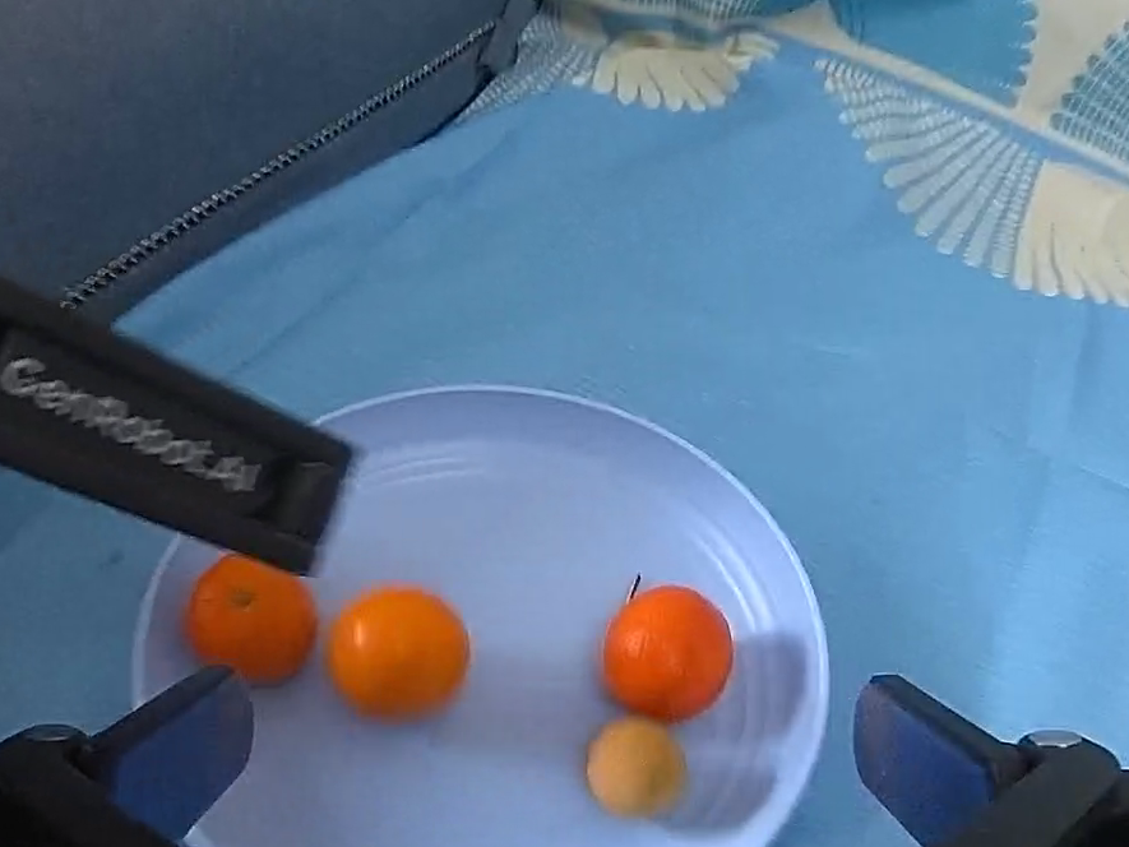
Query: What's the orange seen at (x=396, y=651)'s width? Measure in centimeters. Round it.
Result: I'd say 4 cm.
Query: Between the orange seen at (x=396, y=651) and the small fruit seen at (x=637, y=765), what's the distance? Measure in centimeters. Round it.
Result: Estimated: 7 cm.
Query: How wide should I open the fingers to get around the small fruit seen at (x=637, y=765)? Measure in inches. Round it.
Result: 1 in wide.
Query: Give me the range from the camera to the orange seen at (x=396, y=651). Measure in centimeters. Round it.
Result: I'd say 25 cm.
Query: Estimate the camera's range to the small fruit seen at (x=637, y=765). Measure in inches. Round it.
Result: I'd say 9 in.
